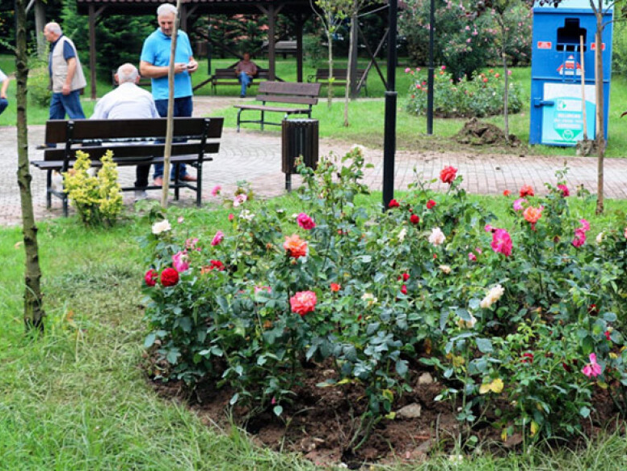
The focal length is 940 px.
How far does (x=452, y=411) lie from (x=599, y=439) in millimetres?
583

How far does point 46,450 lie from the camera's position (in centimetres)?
347

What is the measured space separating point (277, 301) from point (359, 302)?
36 cm

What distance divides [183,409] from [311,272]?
2.51 feet

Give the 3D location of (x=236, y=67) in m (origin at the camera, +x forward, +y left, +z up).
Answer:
(27.77, 2.25, 4.92)

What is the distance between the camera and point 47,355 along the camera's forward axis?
4.42 m

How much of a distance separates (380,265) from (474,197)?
480 centimetres

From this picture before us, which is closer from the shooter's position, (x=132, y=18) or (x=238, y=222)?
(x=238, y=222)

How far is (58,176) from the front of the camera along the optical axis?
10.8 meters

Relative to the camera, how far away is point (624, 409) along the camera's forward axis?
12.2ft

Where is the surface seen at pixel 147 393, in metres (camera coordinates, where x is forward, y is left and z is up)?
(4.03, 0.70, -0.67)

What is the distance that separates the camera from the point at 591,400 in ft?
12.4

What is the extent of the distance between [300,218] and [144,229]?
338 cm

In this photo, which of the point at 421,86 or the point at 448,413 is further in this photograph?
the point at 421,86

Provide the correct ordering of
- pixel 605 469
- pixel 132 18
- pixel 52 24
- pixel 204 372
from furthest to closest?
pixel 132 18
pixel 52 24
pixel 204 372
pixel 605 469

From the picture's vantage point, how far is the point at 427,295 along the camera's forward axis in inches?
149

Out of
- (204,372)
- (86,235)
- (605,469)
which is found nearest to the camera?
(605,469)

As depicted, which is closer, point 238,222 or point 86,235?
point 238,222

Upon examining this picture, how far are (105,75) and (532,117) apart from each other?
65.1ft

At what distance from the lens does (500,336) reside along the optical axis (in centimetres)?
446

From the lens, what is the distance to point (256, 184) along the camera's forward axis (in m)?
10.3

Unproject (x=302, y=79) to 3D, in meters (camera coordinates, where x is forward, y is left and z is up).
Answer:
(28.36, 0.32, 4.68)

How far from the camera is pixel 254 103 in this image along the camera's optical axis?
2223cm
